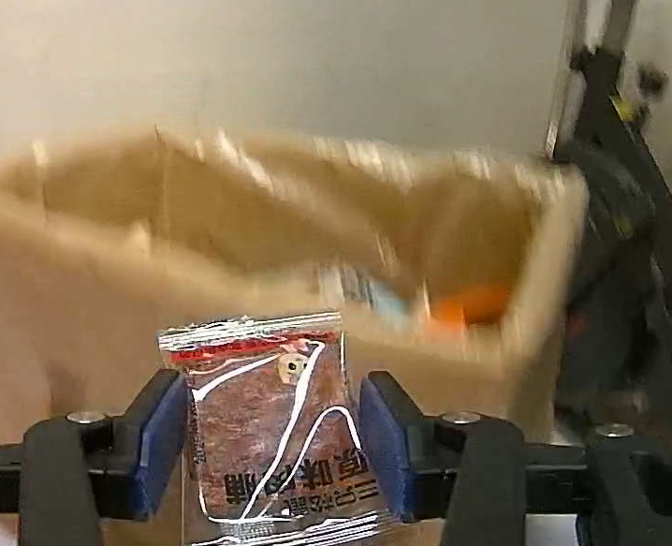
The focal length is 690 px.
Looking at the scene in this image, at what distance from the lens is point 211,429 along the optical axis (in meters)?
0.135

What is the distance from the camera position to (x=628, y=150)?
1089mm

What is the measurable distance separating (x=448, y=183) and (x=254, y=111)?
958mm

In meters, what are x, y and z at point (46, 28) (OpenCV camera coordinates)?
(-0.502, -0.423, 1.092)

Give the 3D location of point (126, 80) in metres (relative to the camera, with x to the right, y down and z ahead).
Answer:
(-0.373, -0.344, 1.180)

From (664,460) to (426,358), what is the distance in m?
0.122

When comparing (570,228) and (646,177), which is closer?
(570,228)

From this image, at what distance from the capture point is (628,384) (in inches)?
46.38

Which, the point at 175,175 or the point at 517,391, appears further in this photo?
the point at 175,175

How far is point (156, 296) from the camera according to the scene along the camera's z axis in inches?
9.53

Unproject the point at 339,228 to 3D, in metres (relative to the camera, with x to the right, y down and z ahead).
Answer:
(0.002, -0.027, 0.424)

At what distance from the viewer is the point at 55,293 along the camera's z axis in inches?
10.67

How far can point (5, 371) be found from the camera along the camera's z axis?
31.4cm

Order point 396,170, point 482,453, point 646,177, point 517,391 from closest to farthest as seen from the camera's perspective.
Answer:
point 482,453, point 517,391, point 396,170, point 646,177

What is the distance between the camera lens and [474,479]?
0.270 ft

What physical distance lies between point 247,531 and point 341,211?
308mm

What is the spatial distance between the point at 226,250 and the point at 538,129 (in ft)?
4.095

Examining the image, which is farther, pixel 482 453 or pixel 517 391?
pixel 517 391

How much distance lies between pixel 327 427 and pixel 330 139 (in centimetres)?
126.2

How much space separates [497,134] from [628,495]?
150.3 centimetres

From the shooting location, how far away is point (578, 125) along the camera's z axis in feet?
3.917

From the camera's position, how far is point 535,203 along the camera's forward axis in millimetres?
370

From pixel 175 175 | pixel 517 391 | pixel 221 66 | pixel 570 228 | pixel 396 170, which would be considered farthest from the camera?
pixel 221 66
